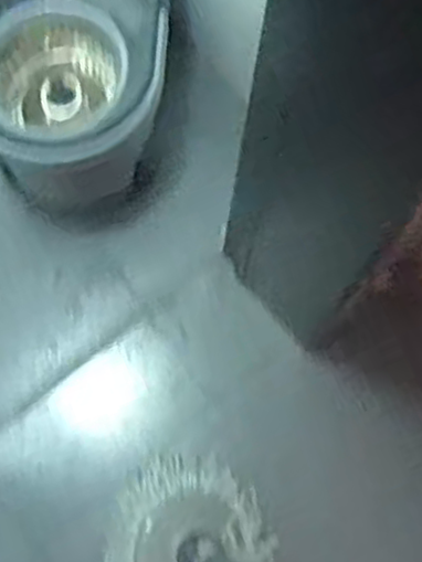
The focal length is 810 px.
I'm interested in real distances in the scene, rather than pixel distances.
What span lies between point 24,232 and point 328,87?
0.553m

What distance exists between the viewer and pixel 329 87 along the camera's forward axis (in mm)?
1100

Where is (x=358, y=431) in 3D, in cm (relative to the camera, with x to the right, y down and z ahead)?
(23.5, 23.9, 132.8)

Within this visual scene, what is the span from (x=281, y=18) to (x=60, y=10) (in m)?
0.327

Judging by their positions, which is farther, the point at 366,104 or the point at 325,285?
the point at 325,285

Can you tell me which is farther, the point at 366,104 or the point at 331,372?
the point at 331,372

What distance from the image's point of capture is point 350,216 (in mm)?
1207

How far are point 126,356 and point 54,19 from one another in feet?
1.731

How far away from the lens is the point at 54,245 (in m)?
1.335

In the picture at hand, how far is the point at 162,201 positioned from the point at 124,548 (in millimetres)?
540

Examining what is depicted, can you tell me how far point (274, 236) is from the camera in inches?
49.43

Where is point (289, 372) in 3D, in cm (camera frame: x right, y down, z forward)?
(12.6, 14.6, 131.5)

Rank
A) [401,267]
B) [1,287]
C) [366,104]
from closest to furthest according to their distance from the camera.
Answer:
1. [366,104]
2. [401,267]
3. [1,287]

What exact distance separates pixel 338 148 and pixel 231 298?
302mm

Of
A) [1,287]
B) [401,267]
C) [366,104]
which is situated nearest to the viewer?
[366,104]

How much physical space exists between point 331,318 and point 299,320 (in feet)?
0.163

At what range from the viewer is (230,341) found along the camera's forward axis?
1.304 metres

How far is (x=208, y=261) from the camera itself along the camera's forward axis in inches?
51.46

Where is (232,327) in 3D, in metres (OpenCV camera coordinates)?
(0.034, 0.073, 1.306)

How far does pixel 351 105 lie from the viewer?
1109 millimetres

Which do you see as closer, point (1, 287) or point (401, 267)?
point (401, 267)

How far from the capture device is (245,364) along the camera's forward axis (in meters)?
1.306

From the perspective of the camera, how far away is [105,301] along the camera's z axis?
1.324 meters
